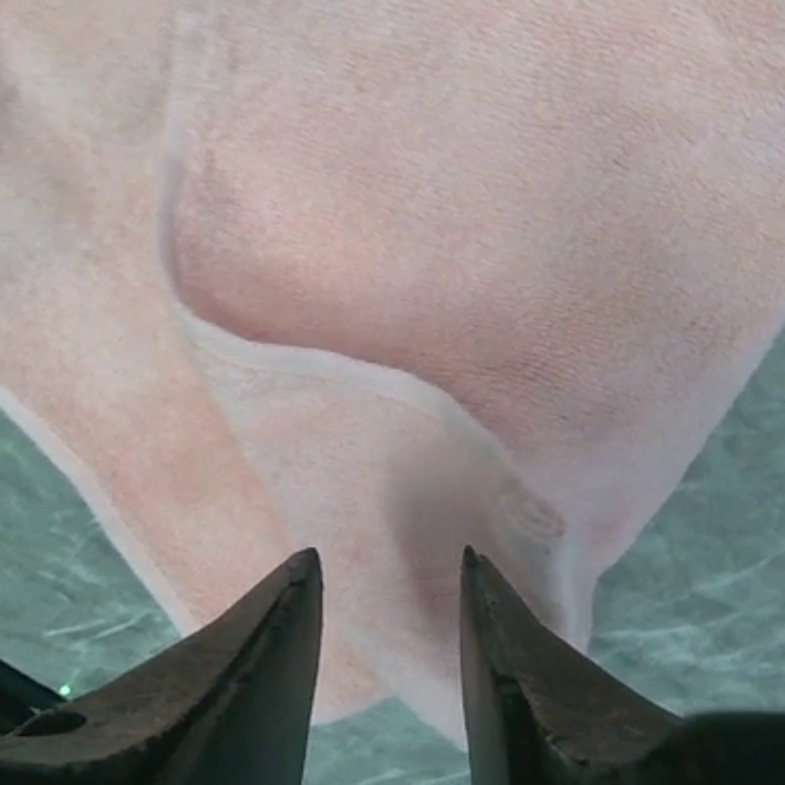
[request] How far from the tips of my gripper is the pink towel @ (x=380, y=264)?
[A] 18.2 cm
[B] 8.5 cm
[reply] [B] 8.5 cm
